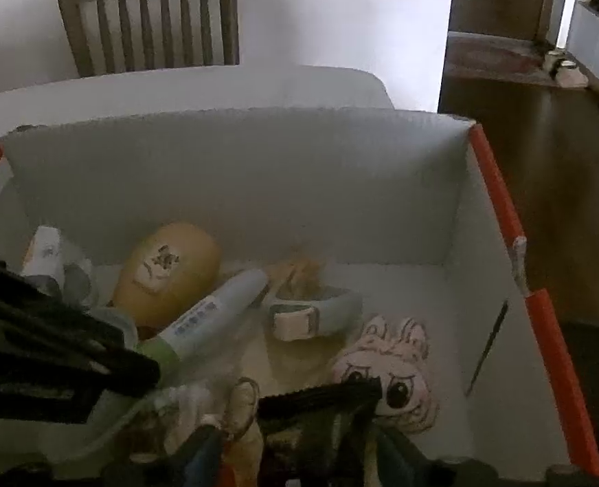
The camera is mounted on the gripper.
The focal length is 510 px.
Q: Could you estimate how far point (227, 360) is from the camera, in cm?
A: 24.3 cm
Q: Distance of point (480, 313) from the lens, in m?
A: 0.235 m
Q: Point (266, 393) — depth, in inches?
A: 9.0 in
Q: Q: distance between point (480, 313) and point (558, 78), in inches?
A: 103.3 in
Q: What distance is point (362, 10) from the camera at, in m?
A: 1.183 m
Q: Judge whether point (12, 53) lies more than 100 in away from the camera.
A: No
